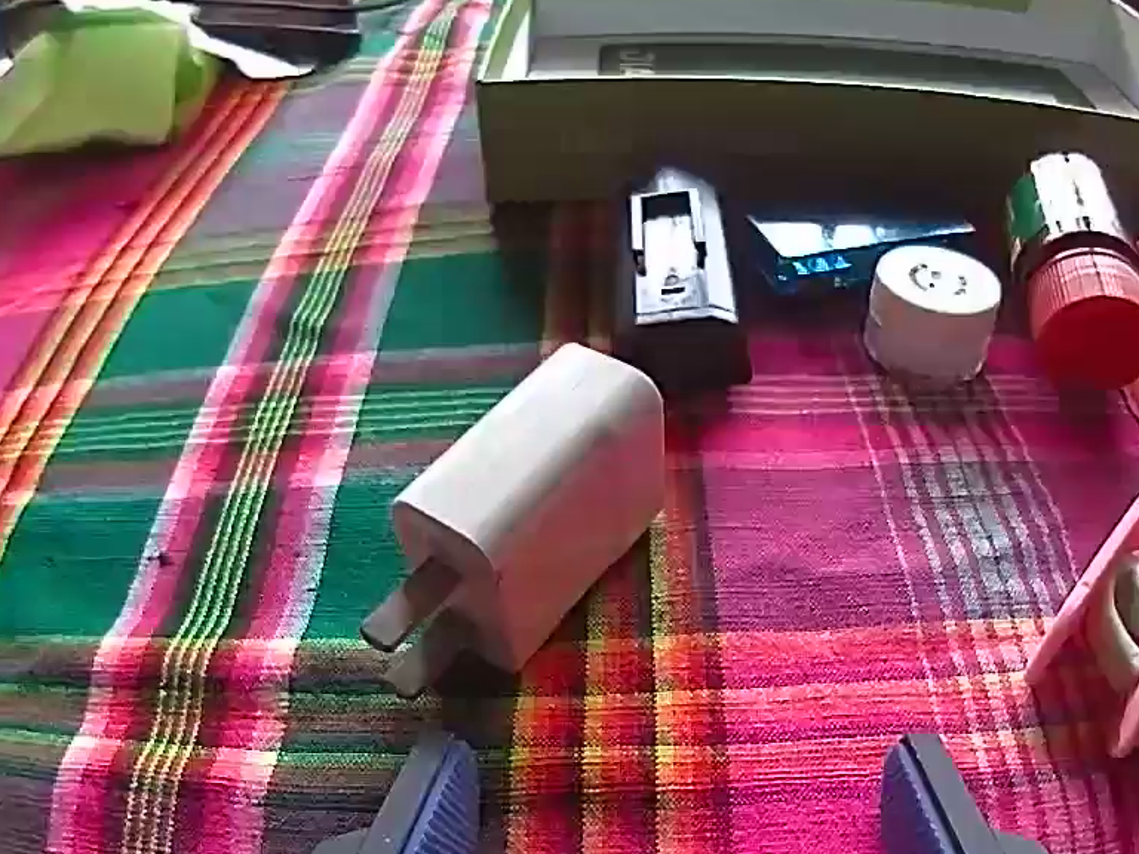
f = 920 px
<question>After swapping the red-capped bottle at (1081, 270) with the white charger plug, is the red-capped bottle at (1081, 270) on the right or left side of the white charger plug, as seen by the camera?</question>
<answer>left</answer>
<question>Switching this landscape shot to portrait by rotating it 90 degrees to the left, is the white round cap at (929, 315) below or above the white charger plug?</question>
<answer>above</answer>
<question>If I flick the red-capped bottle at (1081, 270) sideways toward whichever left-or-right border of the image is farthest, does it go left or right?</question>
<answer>left</answer>
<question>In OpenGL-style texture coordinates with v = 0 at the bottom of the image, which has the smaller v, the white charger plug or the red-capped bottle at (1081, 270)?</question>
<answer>the white charger plug</answer>
